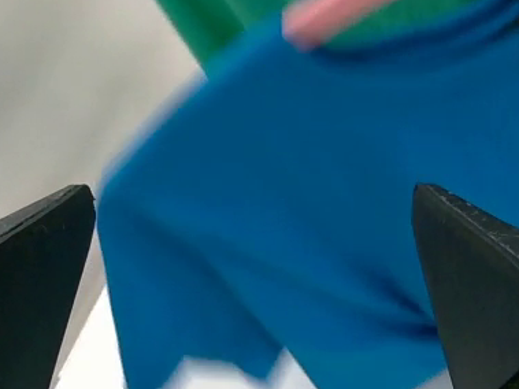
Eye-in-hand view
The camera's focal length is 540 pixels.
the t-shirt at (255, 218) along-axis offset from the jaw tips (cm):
7
